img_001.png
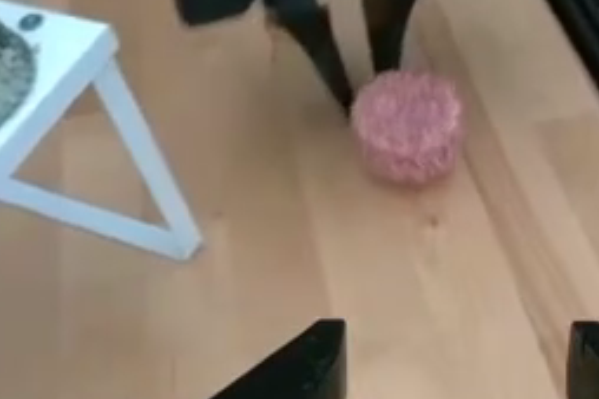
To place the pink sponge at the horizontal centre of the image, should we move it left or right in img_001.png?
left

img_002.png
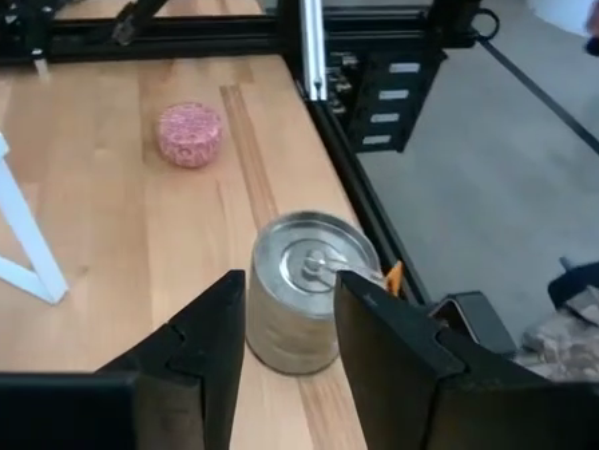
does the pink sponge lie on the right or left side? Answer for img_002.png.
left

